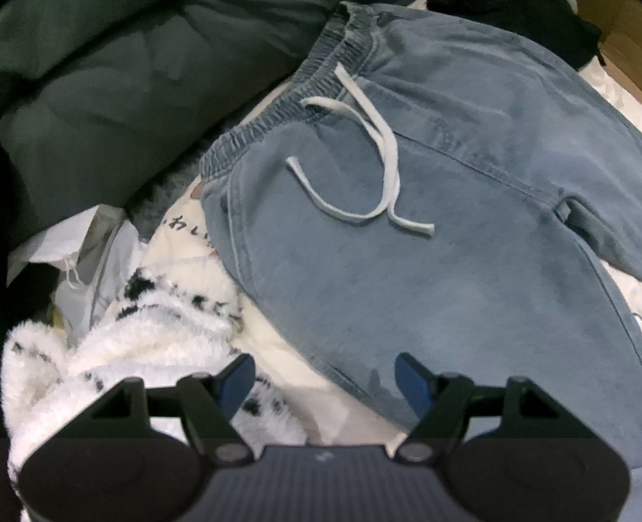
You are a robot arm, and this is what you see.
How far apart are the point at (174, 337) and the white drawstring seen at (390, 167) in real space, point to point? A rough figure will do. 240 mm
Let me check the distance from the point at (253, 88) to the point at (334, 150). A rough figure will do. 152 mm
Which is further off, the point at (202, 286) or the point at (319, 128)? the point at (319, 128)
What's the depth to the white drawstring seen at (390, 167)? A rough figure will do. 281 mm
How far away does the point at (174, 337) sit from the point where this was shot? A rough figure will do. 223 mm
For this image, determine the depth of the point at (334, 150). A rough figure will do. 304 mm
